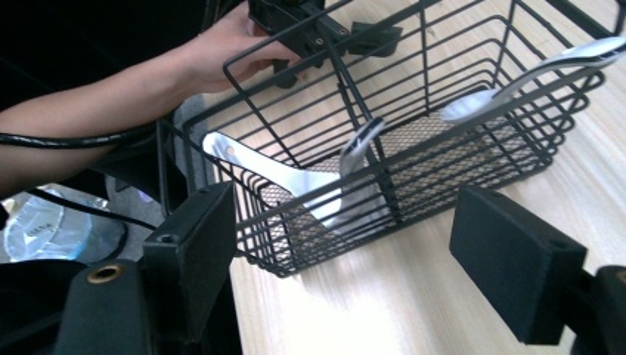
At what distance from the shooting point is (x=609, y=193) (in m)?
0.216

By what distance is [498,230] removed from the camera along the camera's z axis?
7.9cm

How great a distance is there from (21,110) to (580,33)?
520 millimetres

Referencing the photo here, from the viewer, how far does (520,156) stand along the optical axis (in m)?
0.237

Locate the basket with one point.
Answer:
(443, 148)

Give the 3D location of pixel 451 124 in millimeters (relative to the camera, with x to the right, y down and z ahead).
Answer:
(117, -44, 270)

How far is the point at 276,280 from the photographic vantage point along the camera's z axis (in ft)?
0.881

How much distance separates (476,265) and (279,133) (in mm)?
264

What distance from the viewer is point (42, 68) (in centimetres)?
102.7

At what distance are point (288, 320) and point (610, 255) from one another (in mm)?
223

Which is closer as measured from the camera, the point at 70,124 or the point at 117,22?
the point at 70,124

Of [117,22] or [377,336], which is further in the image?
[117,22]

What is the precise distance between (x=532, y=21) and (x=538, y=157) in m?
0.152

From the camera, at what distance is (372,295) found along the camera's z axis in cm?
23.9

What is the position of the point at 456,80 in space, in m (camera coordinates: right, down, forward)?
(0.130, -0.087, 0.288)

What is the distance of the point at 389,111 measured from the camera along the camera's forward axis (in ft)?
0.975

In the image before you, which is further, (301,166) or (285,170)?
(301,166)

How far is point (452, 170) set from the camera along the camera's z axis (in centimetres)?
25.6
